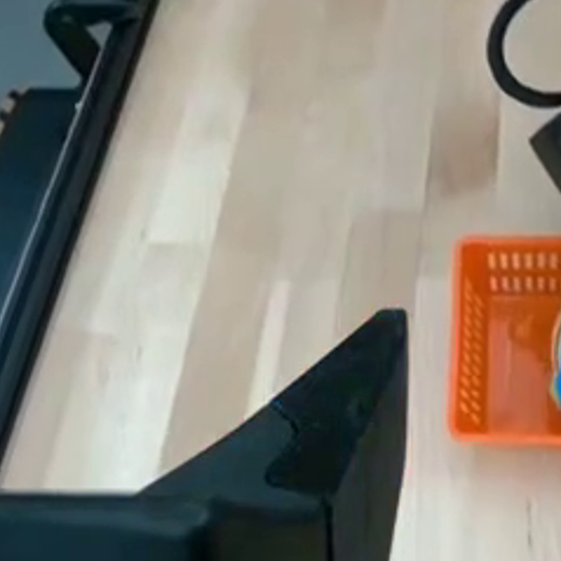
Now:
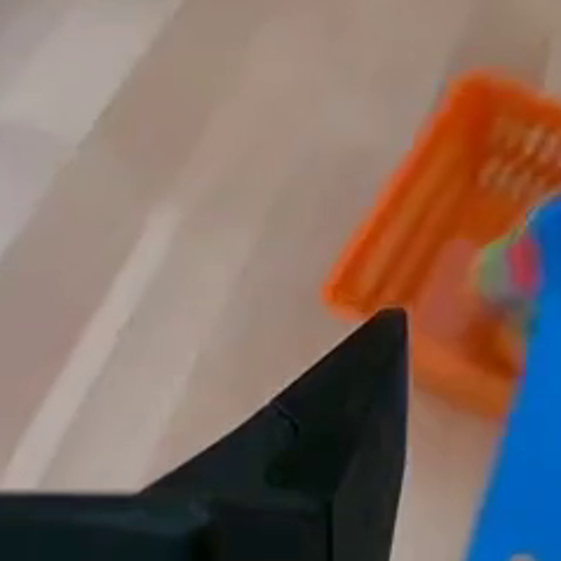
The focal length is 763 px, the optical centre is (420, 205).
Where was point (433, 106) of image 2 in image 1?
[430, 167]
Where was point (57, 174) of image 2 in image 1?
[203, 275]
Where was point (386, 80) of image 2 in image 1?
[395, 156]
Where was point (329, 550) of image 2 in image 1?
on the gripper
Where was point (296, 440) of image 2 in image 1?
on the gripper
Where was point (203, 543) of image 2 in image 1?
on the gripper
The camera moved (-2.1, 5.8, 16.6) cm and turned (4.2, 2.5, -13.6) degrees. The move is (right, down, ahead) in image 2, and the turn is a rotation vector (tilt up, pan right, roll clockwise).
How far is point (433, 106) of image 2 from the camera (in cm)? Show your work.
Match in image 1: (430, 167)
Lens distortion: small
Corrected for the turn = (430, 167) rotated by (-4.2, -2.5, 13.6) degrees = (399, 222)
Shift in y = 222 − 106 = 116 px
Pixels from centre = 222 − 205 = 17 px
Depth = (focal length × move down − pixels from centre × move ahead) / shift = (763 × 5.8 − 17 × 16.6) / 116 = (4425.4 − 282.2) / 116 = 4143.2 / 116 = 35.7 cm
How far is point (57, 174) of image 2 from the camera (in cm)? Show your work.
Match in image 1: (203, 275)
Lens distortion: small
Corrected for the turn = (203, 275) rotated by (-4.2, -2.5, 13.6) degrees = (148, 274)
Shift in y = 274 − 174 = 100 px
Pixels from centre = 274 − 205 = 69 px
Depth = (focal length × move down − pixels from centre × move ahead) / shift = (763 × 5.8 − 69 × 16.6) / 100 = (4425.4 − 1145.4) / 100 = 3280 / 100 = 32.8 cm
